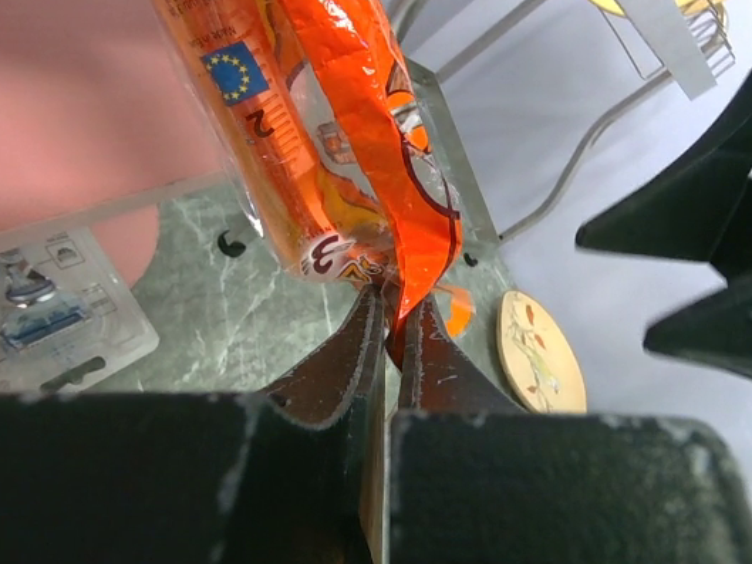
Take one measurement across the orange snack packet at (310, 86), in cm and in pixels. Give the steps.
Physical span ≈ 4.5 cm
Edges: (211, 124), (400, 53)
Apparent span = √((400 - 211)² + (124 - 53)²) = 202 px
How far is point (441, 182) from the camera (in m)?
0.130
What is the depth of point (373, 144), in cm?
12.1
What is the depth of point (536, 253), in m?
0.889
